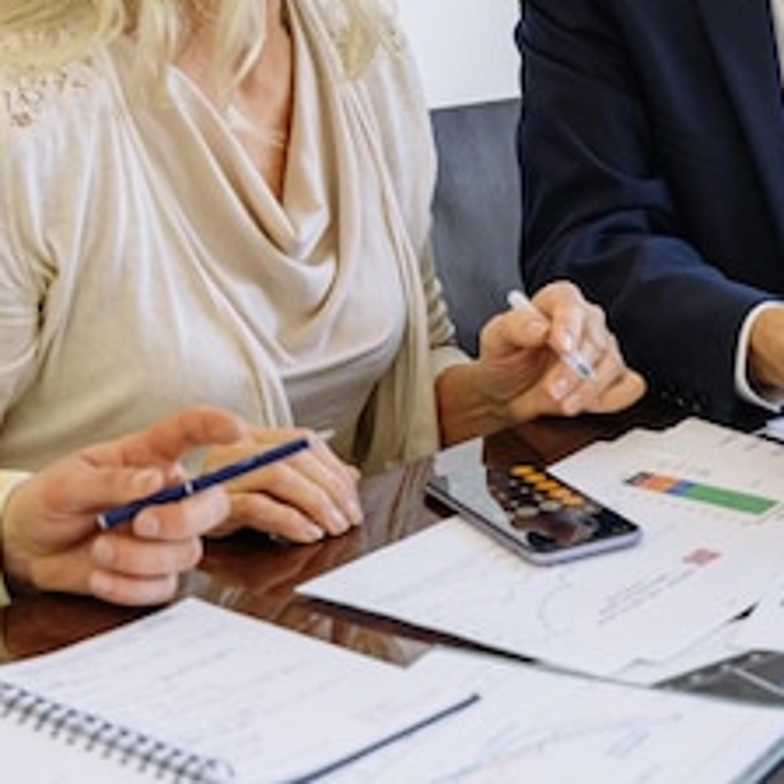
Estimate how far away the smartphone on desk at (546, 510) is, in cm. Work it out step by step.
Endpoints: (444, 451), (618, 549)
Real size ~ 13.9 cm
Apparent size = sqrt((618 - 444)**2 + (549 - 451)**2) = 200 px
Focal length ~ 2520 px
Distance = focal length * real size / apparent size = 2520 * 13.9 / 200 = 175.1 cm
